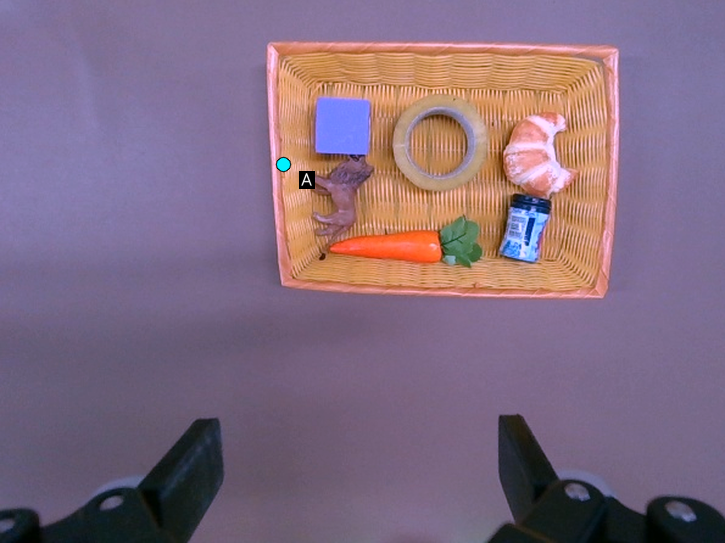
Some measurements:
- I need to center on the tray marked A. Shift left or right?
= left
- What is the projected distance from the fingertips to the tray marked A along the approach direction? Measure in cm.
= 40.2
